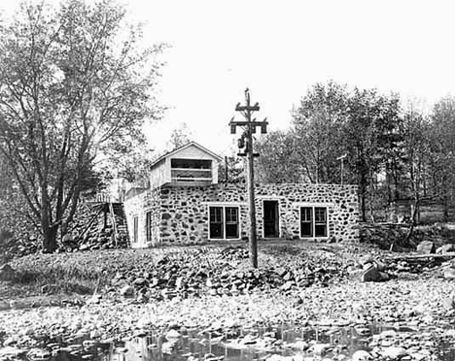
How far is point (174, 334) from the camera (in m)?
13.922
